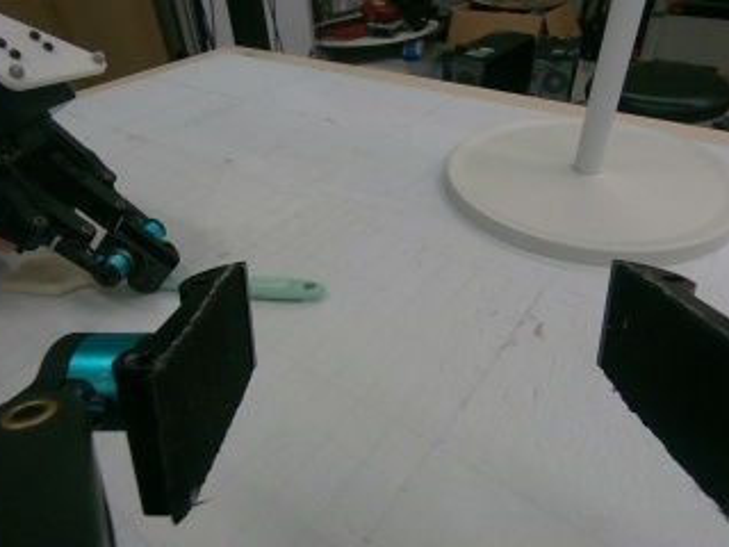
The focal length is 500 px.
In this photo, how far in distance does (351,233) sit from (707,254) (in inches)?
8.74

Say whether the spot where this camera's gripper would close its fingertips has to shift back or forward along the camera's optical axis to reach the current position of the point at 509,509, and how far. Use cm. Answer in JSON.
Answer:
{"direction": "forward", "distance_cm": 7.2}

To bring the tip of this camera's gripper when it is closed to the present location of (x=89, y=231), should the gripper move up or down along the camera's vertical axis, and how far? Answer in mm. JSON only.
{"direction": "up", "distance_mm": 29}

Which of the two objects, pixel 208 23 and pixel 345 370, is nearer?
pixel 345 370

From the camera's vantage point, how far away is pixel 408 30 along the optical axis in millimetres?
2934

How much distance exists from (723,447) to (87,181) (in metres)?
0.314

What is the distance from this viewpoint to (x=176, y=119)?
1.726 ft

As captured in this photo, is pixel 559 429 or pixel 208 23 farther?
pixel 208 23

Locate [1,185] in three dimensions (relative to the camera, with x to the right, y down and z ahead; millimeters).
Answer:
(-178, -43, 245)

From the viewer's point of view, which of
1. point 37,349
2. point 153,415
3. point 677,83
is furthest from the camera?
point 677,83

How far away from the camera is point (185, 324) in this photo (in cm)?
7.5

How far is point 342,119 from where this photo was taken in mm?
501

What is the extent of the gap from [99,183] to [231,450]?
18.2 centimetres

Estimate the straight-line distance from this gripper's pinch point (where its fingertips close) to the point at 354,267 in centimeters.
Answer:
19.4

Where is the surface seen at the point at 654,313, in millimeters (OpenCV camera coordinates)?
(51, 7, 85)

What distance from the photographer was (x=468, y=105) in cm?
51.3

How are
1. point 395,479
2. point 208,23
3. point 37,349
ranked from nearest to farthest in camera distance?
point 395,479 → point 37,349 → point 208,23

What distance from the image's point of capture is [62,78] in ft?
0.823

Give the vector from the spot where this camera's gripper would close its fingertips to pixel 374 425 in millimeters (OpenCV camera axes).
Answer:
(-7, 60, 104)

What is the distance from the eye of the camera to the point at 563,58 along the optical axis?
1.676m

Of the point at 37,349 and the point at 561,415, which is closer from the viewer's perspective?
the point at 561,415

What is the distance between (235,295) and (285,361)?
0.529ft

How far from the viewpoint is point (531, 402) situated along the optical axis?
22.1 centimetres

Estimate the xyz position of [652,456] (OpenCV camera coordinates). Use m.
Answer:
(0.117, 0.074, 0.197)

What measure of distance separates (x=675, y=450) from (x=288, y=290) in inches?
8.78

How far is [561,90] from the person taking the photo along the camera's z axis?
171.5cm

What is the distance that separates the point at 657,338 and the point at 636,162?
33.6cm
